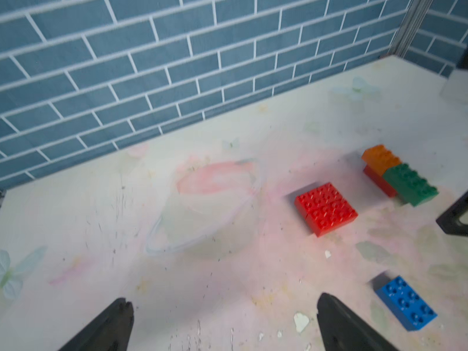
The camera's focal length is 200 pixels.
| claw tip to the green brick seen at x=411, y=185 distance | 34.8 cm |
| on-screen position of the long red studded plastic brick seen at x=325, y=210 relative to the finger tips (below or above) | above |
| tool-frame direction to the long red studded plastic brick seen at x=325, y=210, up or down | down |
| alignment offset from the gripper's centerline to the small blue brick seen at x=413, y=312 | right 22.1 cm; down 13.6 cm |
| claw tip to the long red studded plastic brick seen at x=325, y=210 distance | 25.6 cm |
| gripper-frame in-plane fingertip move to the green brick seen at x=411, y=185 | right 28.0 cm; down 4.2 cm |
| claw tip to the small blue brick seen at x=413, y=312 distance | 27.2 cm |
